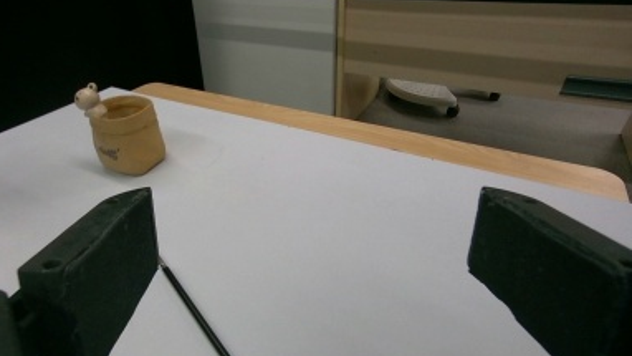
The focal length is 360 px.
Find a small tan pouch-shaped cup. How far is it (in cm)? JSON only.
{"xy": [128, 143], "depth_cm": 41.2}
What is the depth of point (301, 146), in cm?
47.5
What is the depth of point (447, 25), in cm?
127.1
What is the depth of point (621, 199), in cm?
38.2
